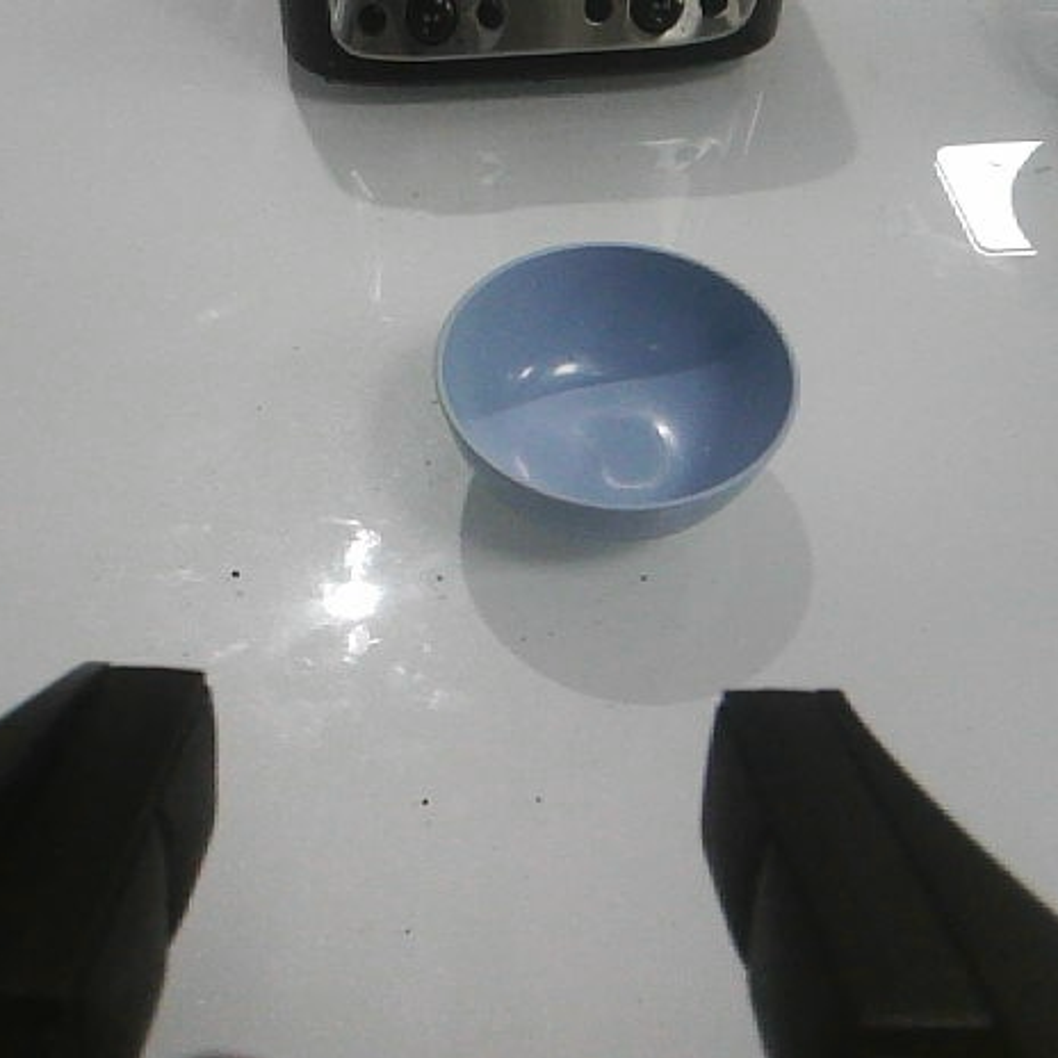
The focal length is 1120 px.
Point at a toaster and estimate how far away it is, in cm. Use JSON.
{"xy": [345, 39], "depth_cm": 58.1}
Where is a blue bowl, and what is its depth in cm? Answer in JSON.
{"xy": [619, 388], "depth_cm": 47.6}
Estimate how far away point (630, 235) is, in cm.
54.3
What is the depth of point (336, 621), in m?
0.416
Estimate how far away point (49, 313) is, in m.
0.516
